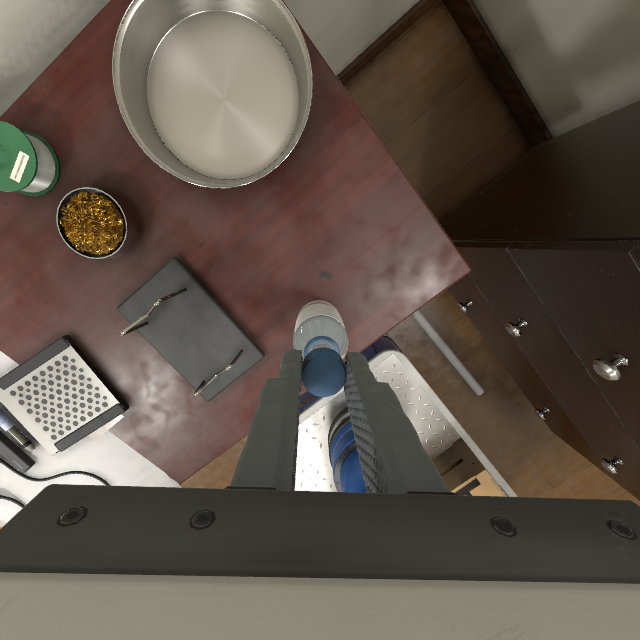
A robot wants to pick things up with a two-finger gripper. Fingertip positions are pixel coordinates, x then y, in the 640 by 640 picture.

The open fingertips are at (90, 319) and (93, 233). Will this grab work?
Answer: No

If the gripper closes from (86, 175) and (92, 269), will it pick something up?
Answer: Yes

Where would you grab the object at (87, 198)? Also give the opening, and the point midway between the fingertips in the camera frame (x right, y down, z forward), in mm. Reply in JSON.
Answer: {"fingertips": [[100, 176], [106, 270]], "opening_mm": 82, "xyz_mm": [-198, -87, 308]}

